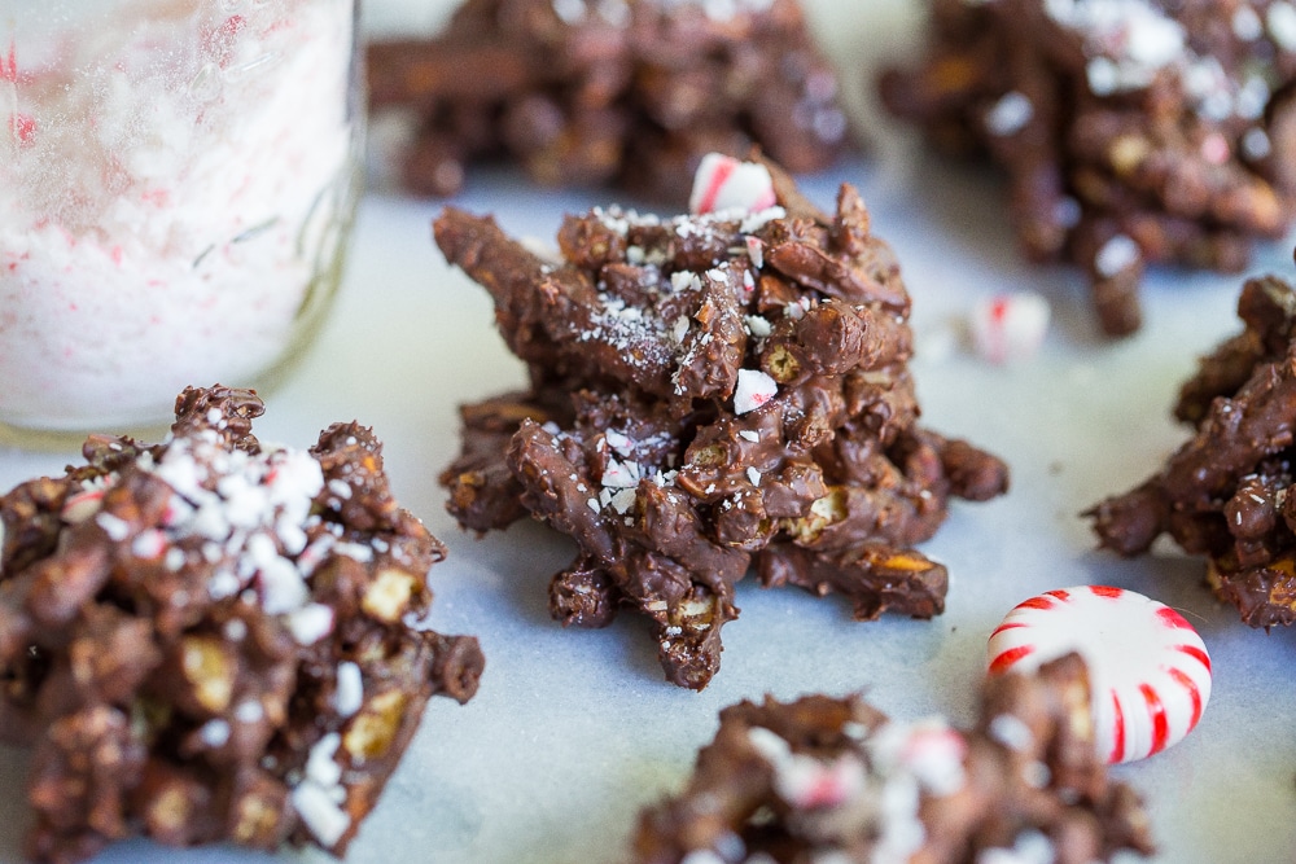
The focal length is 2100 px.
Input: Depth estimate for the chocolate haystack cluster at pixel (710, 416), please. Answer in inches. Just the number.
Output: 9.5
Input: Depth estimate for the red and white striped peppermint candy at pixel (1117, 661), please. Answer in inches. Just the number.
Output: 9.1
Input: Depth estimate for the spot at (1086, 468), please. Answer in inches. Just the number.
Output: 10.9
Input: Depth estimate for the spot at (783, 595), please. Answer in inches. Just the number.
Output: 9.9
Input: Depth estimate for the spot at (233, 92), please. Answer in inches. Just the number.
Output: 9.5
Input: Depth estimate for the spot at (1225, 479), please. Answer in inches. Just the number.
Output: 9.7
